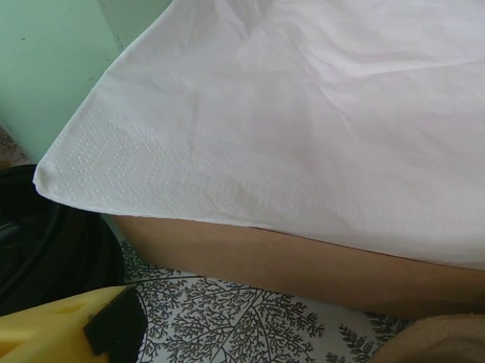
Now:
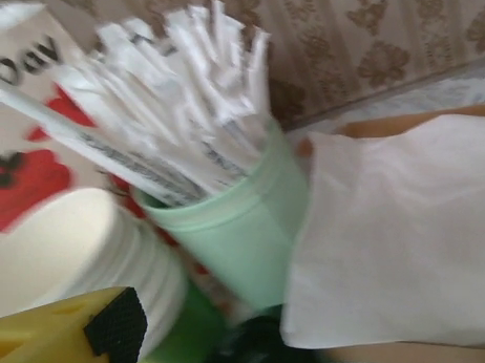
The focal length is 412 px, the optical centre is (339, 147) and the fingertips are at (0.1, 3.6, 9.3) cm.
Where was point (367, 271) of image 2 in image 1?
[237, 124]
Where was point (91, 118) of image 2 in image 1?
out of view
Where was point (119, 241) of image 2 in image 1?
out of view
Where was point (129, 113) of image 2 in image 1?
out of view
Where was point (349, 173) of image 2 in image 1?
[248, 6]
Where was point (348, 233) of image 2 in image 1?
[221, 69]
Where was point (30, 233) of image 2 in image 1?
out of view
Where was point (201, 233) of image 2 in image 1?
out of view
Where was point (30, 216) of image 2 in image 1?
out of view
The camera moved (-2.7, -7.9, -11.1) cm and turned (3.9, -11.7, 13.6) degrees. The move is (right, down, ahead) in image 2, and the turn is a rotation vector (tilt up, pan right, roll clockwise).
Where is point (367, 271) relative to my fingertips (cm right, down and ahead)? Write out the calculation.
In image 1: (237, 124)
Lens distortion: small
With the camera's turn undone = (237, 124) rotated by (-3.9, 11.7, -13.6) degrees = (323, 166)
Disparity in y = 166 - 271 = -105 px
Pixels from centre = 166 - 147 = 19 px
Depth = (focal length * move down - pixels from centre * move ahead) / disparity = (412 * (-7.9) - 19 * (-11.1)) / (-105) = (-3254.8 - (-210.9)) / (-105) = -3043.9 / (-105) = 29.0 cm
Right of the camera = (x - centre x) * depth / focal length = (367 - 339) * 29.0 / 412 = 2.0 cm
Down from the camera = (y - centre y) * depth / focal length = (271 - 147) * 29.0 / 412 = 8.7 cm
Offset = (right, down, depth) - fingertips = (2.0, 8.7, 29.0) - (0.1, 3.6, 9.3) = (1.9, 5.1, 19.7) cm
Between the fingers? no
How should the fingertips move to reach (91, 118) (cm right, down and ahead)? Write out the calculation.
In image 1: out of view, so can't triangulate
Estimated depth ~ 25.9 cm
Right of the camera ~ -15.8 cm
Down from the camera ~ -1.9 cm
Offset = (right, down, depth) - fingertips = (-15.8, -1.9, 25.9) - (0.1, 3.6, 9.3) = (-15.9, -5.5, 16.6) cm
Between the fingers? no
